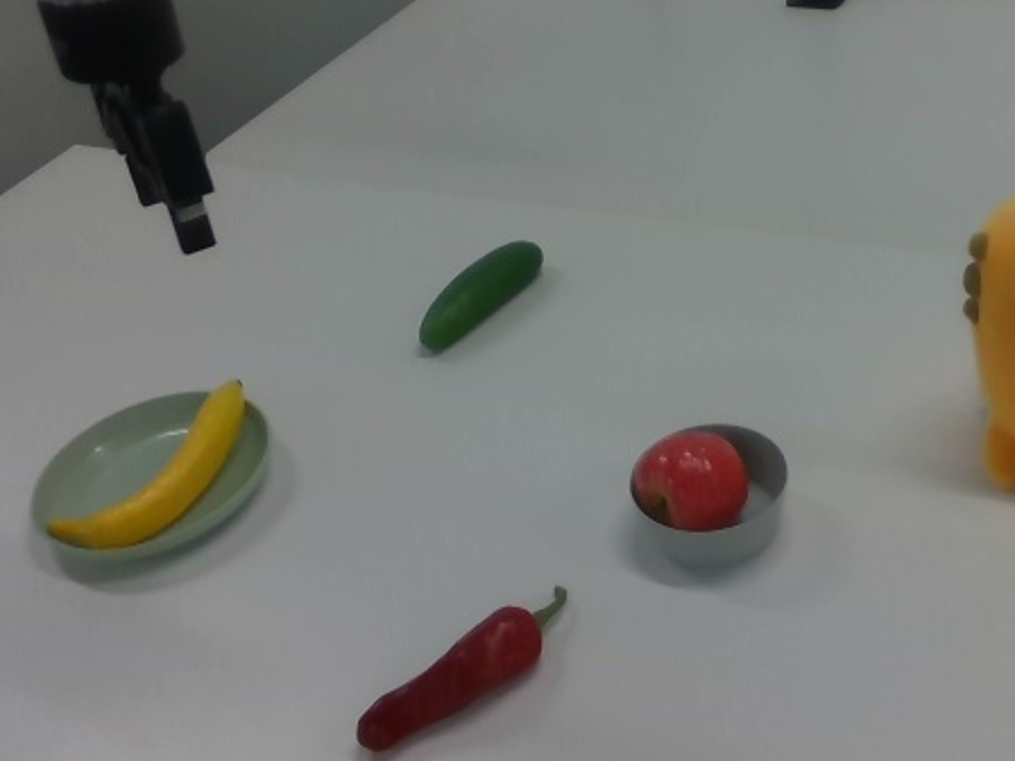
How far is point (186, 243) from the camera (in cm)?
86.6
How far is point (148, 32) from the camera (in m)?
0.818
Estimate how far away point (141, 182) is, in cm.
93.2
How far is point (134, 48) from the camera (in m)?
0.816
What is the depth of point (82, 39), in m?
0.807
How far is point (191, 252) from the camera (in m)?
0.871
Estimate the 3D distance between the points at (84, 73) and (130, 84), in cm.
2.6
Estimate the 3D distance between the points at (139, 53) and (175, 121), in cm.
4.7
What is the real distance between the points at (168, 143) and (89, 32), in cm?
7.7
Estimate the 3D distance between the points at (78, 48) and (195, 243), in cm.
13.6
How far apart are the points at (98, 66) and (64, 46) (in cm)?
2.3
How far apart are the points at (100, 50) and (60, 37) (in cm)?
2.6
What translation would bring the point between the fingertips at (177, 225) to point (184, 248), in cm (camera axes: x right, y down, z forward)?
1.8, 1.6, -4.4
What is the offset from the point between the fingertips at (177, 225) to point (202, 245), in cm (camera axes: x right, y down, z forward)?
3.0, 1.5, -4.3
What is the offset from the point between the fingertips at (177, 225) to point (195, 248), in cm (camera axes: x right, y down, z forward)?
2.6, 1.6, -4.5
